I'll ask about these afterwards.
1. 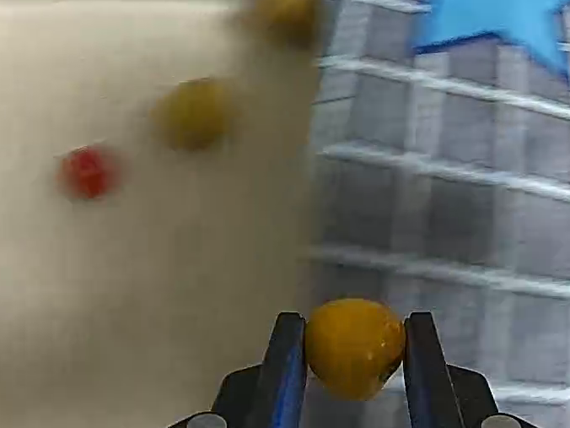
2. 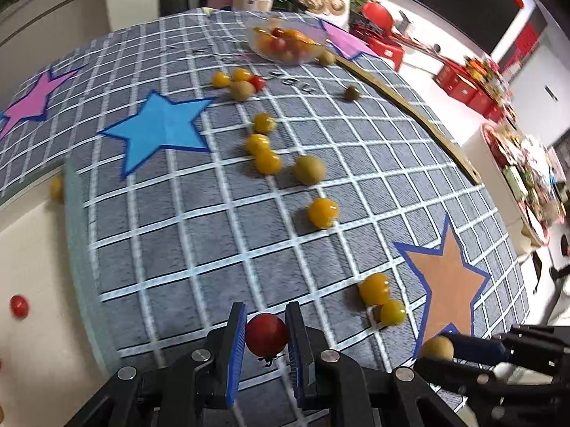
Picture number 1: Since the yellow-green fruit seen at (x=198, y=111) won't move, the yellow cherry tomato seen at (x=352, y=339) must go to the left in the image to meet it.
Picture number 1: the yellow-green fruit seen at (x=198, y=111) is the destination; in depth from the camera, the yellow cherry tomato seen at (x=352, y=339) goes farther
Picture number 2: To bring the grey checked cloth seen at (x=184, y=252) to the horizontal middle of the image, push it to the right.
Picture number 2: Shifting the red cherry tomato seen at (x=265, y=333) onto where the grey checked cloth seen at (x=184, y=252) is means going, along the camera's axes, 0.059 metres left, 0.037 metres up and 0.059 metres forward.
